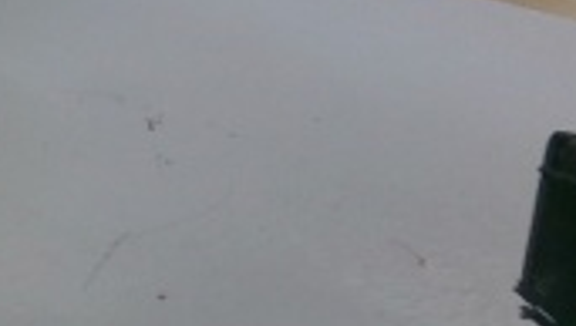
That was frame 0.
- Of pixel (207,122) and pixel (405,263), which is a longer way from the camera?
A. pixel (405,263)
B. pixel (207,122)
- B.
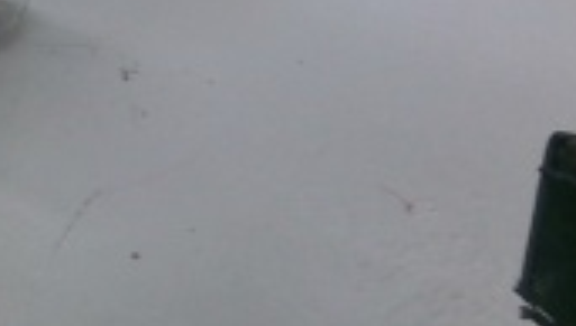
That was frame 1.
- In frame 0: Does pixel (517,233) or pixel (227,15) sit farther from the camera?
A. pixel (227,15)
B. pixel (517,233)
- A.
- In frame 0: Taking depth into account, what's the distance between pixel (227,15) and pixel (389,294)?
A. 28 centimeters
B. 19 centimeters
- B.
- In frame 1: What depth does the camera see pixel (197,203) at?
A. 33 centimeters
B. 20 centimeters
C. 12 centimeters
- B.
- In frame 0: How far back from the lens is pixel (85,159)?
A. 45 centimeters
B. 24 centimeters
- B.
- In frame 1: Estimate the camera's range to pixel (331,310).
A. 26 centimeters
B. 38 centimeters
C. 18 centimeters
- C.
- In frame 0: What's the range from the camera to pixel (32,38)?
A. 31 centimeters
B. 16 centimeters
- A.
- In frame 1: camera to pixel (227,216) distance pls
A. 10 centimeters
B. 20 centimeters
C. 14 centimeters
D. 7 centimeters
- B.
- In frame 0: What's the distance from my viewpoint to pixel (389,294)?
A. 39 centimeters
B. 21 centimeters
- B.
